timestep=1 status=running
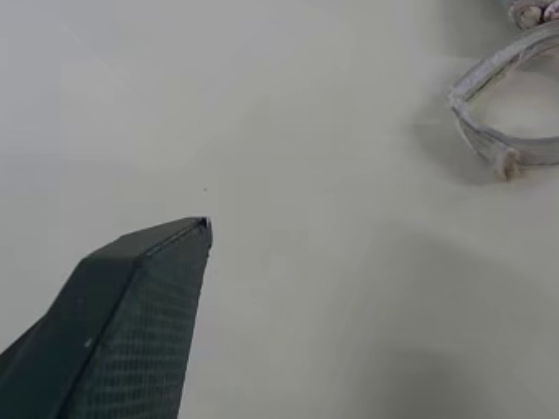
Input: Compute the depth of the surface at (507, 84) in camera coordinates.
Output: 166 mm
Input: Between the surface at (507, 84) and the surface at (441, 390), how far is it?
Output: 90 mm
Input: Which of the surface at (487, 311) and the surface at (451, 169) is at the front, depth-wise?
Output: The surface at (487, 311)
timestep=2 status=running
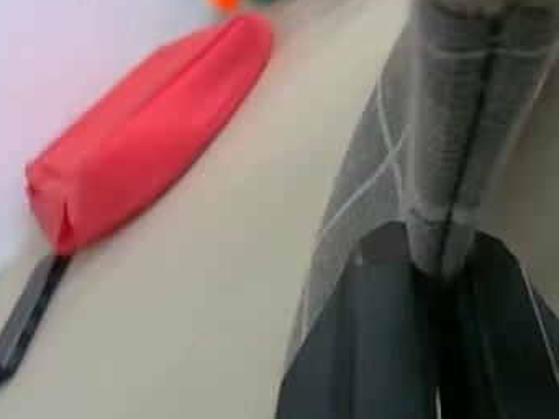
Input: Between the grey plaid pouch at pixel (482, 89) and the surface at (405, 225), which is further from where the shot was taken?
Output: The surface at (405, 225)
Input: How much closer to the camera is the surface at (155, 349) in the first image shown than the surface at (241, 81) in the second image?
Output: 408 mm
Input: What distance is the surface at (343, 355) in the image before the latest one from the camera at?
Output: 124 mm
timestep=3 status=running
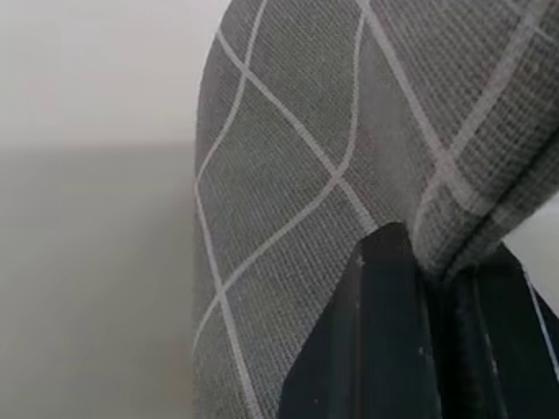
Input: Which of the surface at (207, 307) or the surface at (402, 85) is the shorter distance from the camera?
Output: The surface at (402, 85)
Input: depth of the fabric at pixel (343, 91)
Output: 116 mm
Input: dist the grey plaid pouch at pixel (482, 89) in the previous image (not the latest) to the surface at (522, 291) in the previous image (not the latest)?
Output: 23 mm
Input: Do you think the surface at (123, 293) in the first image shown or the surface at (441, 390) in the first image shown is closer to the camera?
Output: The surface at (123, 293) in the first image shown
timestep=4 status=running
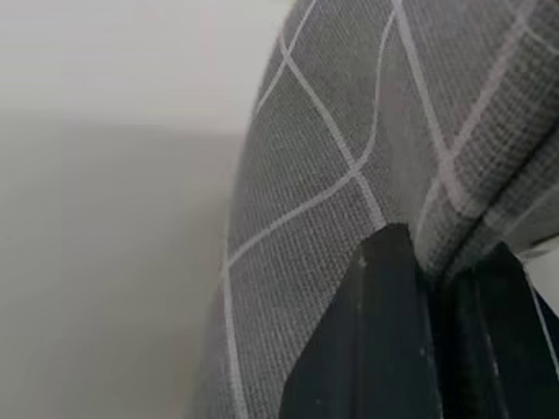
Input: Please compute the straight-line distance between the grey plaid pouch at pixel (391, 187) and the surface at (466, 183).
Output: 38 mm
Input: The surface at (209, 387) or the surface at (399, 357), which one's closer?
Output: The surface at (399, 357)
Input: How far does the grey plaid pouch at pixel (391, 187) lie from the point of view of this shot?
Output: 105 mm
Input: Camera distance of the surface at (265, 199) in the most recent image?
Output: 134 mm
